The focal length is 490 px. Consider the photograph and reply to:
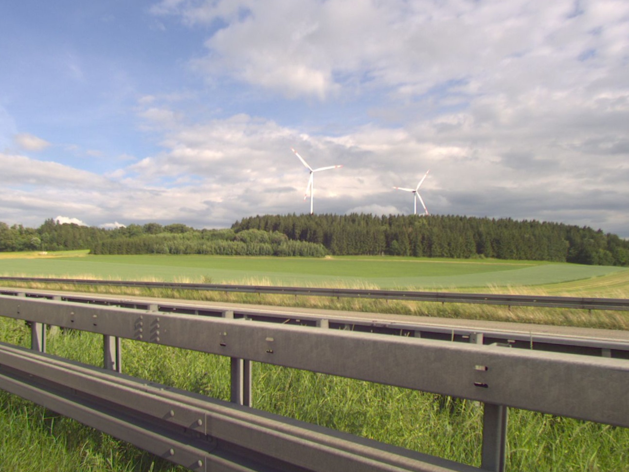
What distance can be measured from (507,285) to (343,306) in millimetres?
5455

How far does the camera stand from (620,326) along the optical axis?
13.2 m

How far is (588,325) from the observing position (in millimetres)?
13562

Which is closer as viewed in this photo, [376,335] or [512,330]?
[376,335]

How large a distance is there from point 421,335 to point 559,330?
12.8ft

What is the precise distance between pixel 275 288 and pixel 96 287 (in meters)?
14.1

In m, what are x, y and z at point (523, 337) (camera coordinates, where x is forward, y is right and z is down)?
(11.29, 4.59, 2.20)

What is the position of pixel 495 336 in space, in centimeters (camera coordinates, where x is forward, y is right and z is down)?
(1120, 398, 218)

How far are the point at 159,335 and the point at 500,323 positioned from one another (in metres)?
9.47

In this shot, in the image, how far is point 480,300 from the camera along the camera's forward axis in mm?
15492

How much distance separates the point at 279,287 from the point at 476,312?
8.37m

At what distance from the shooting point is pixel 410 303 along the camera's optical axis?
16.5 meters

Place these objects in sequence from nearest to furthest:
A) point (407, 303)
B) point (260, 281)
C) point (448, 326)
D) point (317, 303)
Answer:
point (448, 326), point (407, 303), point (317, 303), point (260, 281)

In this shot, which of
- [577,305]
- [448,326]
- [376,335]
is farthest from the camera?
[577,305]

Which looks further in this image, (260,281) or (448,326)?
(260,281)

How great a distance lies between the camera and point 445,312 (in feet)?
51.9

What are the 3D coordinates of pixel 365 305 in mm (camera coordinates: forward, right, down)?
(17845, 1797, 2465)

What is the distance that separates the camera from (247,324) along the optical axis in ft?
43.6

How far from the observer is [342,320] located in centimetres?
1406

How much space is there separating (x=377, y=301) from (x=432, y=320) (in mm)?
3338

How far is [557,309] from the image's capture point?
1471 cm

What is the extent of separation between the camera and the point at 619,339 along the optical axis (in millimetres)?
10941

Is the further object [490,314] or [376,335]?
[490,314]
